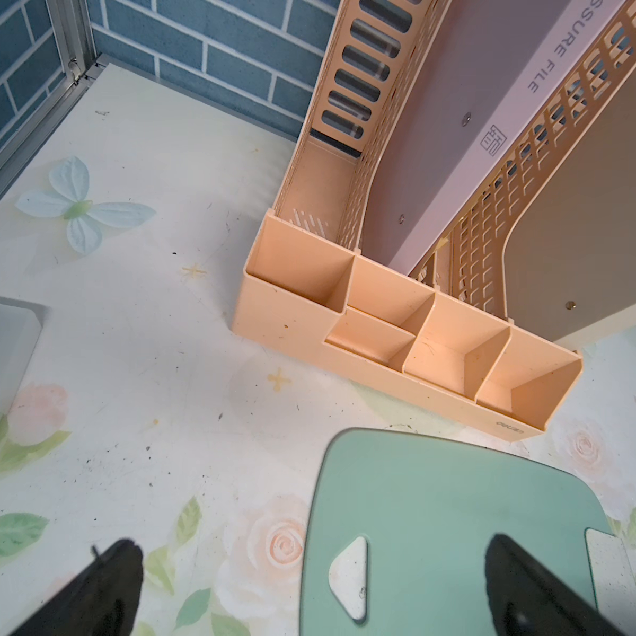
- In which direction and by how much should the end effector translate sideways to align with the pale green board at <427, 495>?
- Maybe 11.0 cm right.
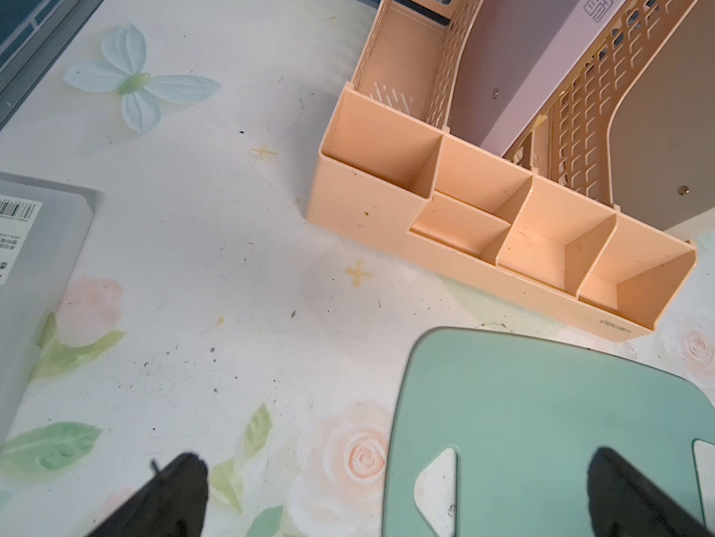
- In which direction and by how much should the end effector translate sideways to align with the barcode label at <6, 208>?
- Maybe 25.6 cm left.
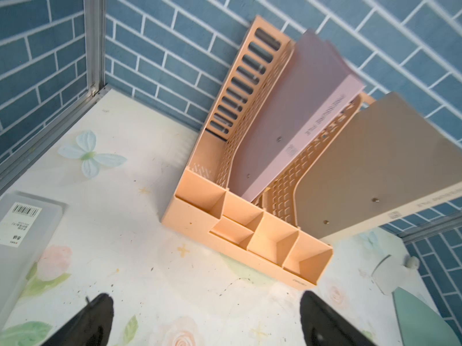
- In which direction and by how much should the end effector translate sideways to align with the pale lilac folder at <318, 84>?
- Maybe 14.7 cm right.
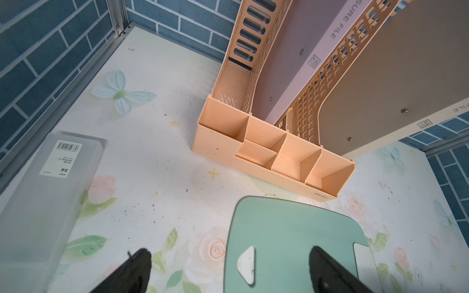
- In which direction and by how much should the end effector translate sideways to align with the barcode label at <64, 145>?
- Maybe 26.0 cm left.
